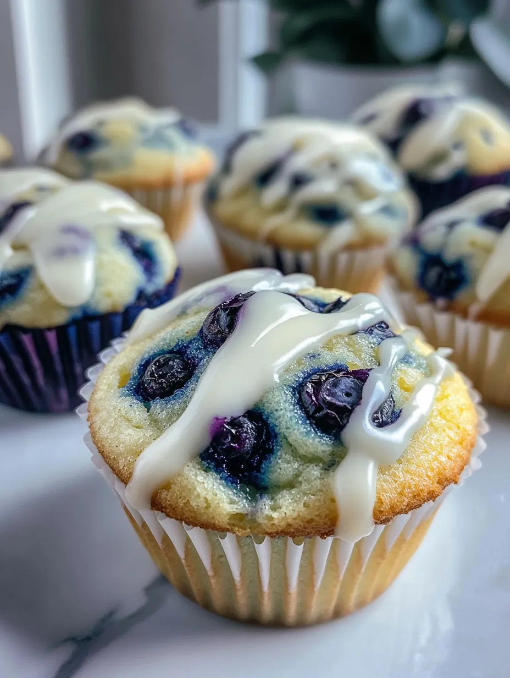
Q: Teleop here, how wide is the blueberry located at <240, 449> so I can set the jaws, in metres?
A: 0.012 m.
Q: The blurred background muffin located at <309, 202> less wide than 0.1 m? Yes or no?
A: Yes.
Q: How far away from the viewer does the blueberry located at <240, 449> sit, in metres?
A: 0.213 m.
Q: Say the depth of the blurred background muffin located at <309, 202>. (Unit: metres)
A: 0.342 m.
